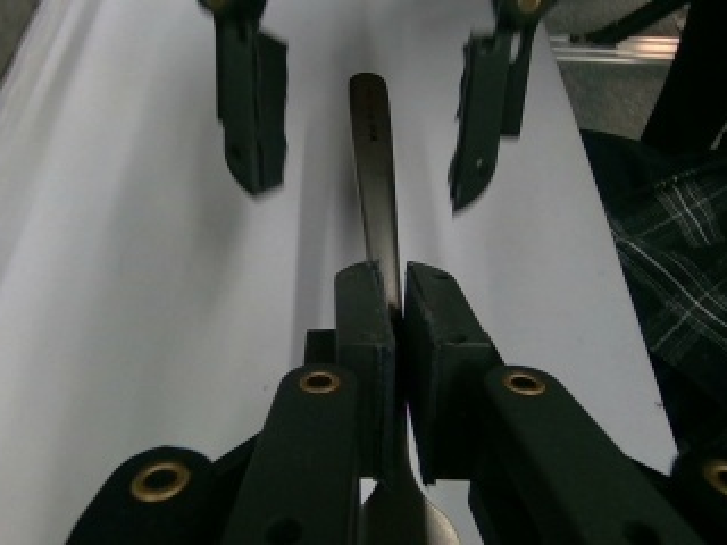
Relative to the slim metal utensil @ column 373, row 146, the surface at column 691, row 325 is further back by 10.9 centimetres.
As for the surface at column 337, row 391 and the surface at column 659, row 35, the farther away is the surface at column 659, row 35.
For the surface at column 319, row 350 versus the surface at column 596, row 219, closer to the camera is the surface at column 319, row 350.
